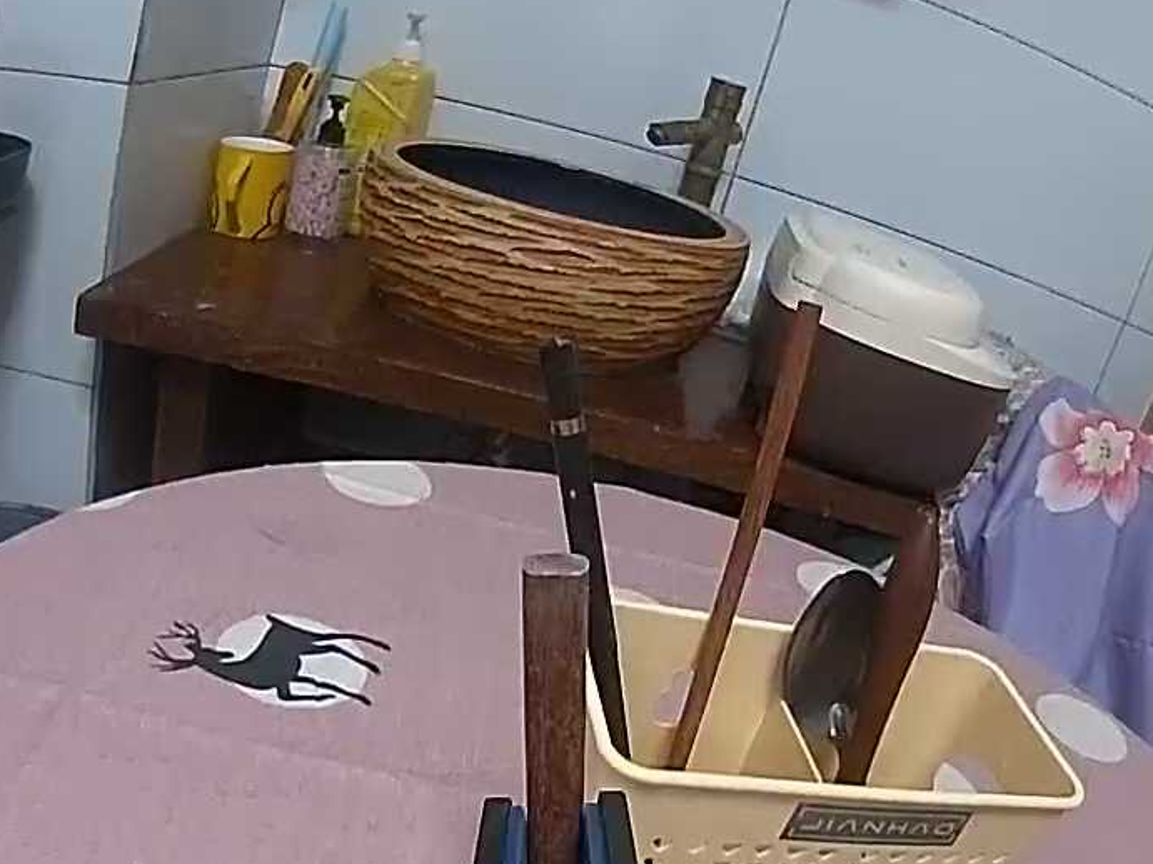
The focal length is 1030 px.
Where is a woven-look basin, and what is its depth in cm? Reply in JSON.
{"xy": [501, 247], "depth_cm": 81.9}
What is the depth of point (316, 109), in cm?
111.1
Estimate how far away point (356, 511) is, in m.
0.598
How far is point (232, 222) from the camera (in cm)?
104.4
